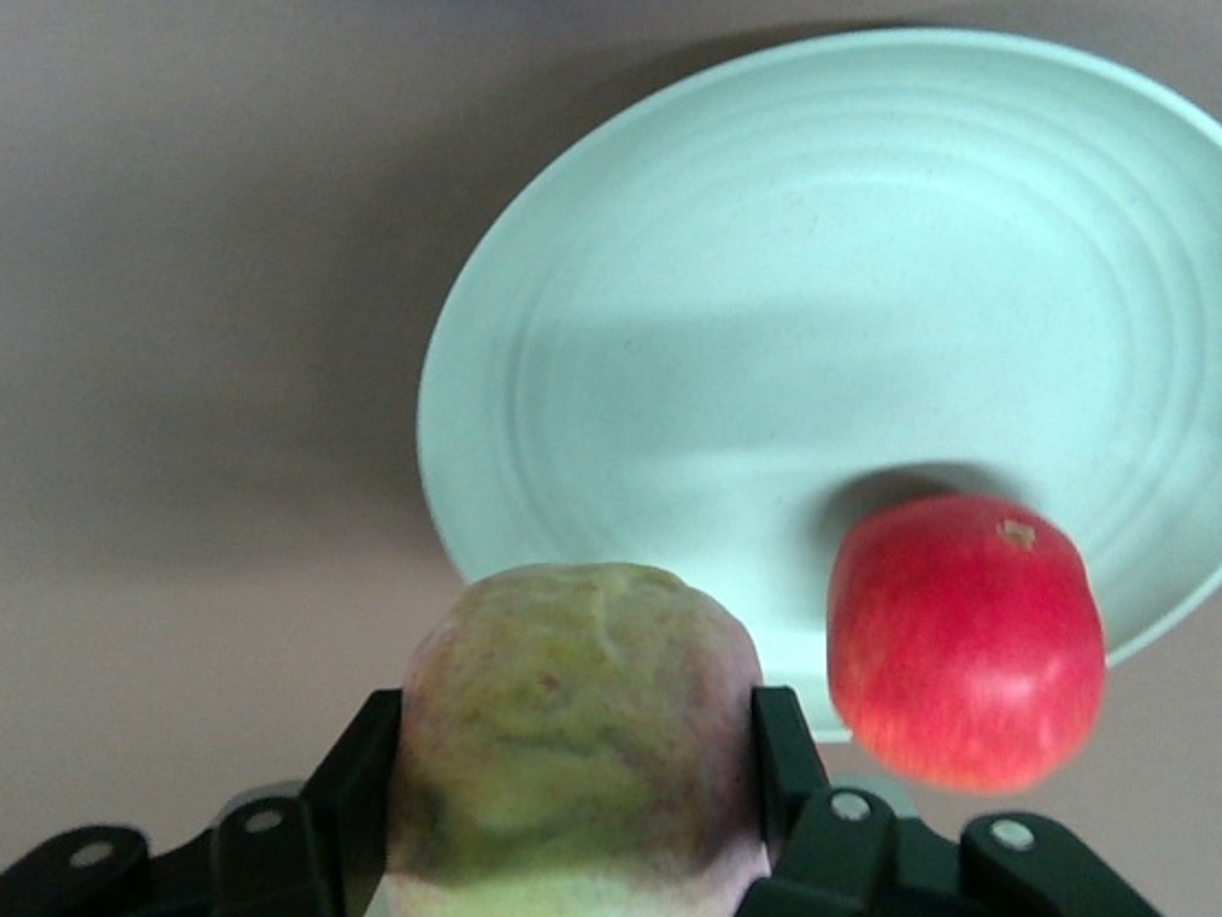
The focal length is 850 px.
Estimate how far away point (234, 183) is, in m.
0.213
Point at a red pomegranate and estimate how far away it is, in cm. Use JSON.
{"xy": [963, 645], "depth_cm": 20.2}
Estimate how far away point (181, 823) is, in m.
0.399
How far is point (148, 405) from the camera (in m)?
0.256
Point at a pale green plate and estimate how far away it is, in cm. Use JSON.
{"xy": [809, 326], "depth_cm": 22.5}
